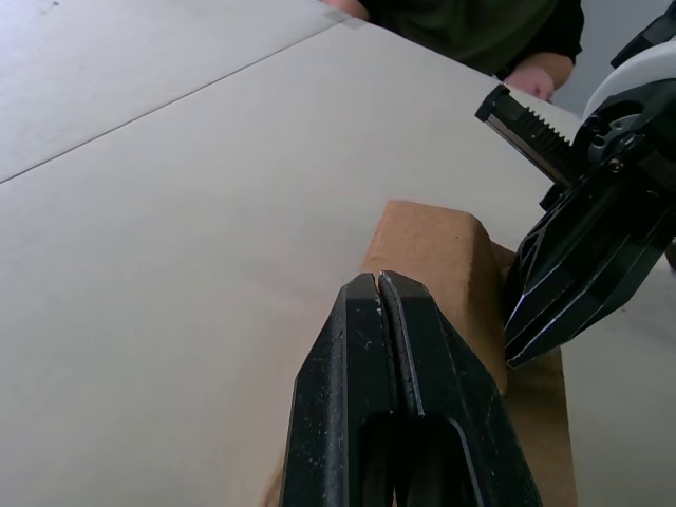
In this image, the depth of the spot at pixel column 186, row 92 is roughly 11.5in.
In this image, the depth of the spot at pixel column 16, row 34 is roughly 11.1in.
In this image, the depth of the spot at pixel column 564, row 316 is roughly 4.3in.
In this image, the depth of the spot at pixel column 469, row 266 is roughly 4.4in.
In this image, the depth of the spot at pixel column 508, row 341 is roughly 4.4in.
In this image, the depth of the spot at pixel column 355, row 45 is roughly 18.2in.
